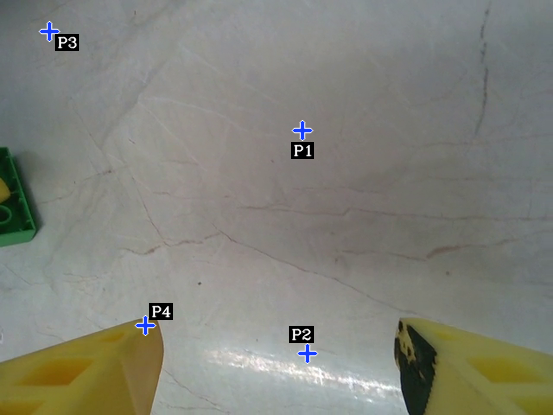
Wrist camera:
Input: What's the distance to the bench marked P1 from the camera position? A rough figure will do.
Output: around 15 centimetres
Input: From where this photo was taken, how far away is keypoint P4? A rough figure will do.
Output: around 8 centimetres
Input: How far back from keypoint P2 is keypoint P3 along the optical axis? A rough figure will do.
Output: around 7 centimetres
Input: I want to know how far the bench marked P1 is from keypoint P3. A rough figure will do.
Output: around 19 centimetres
